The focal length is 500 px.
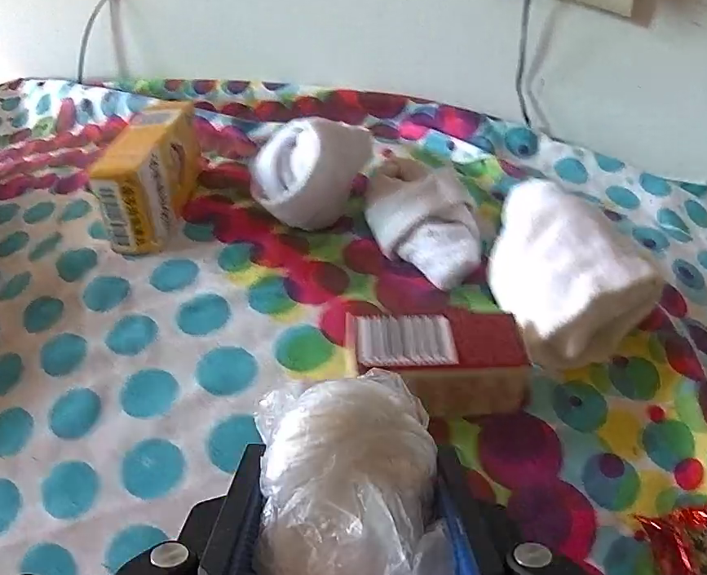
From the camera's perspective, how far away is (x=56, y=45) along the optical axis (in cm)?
40.3

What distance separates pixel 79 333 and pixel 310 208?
126 mm

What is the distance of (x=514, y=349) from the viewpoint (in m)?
0.168

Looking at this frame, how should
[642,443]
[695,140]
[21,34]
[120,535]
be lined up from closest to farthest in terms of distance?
[120,535] < [642,443] < [695,140] < [21,34]

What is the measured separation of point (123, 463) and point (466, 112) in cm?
30.8

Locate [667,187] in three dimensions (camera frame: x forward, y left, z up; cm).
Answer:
(30.4, -22.3, 7.6)

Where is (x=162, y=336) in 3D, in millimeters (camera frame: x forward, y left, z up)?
(208, 84, -20)

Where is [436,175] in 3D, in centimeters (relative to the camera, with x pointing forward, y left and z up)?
(23.9, -4.0, 5.5)

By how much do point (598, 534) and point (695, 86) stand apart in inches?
11.94

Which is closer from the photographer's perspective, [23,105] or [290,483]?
[290,483]

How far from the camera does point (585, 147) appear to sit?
333mm

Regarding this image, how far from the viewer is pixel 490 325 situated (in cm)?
17.5

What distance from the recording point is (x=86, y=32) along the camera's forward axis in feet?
1.267

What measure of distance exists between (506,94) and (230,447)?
296 millimetres

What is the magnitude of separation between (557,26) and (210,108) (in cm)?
26.6

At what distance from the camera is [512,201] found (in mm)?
212

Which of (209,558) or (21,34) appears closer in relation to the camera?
(209,558)

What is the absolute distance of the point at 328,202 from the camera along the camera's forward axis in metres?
0.243

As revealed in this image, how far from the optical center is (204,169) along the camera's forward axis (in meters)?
0.314

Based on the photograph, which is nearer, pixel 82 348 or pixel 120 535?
pixel 120 535

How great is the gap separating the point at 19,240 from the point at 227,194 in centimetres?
13.7

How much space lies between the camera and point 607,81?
29.7 cm

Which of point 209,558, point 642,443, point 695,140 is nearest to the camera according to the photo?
point 209,558
